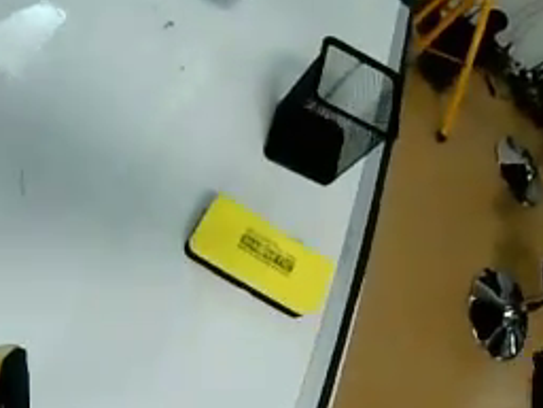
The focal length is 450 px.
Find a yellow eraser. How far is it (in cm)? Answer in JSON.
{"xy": [234, 239], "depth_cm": 33.2}
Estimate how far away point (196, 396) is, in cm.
28.2
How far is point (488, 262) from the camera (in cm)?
162.7
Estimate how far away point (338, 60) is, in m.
0.375
